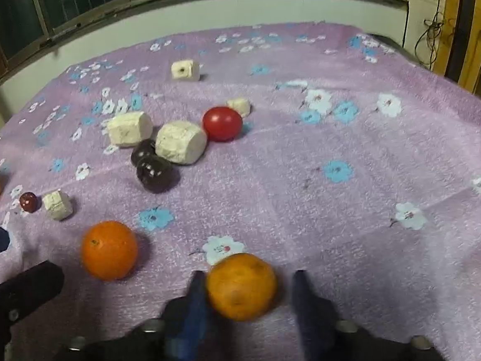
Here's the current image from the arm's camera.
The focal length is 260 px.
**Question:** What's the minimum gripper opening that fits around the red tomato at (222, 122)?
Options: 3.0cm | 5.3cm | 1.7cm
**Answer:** 3.0cm

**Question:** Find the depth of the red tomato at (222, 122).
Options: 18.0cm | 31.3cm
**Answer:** 18.0cm

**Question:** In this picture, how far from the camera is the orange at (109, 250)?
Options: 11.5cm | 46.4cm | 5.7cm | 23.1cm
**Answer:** 11.5cm

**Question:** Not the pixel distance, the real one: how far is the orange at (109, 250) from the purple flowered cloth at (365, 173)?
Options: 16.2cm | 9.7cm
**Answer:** 16.2cm

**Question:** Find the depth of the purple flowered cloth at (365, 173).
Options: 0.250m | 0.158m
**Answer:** 0.158m

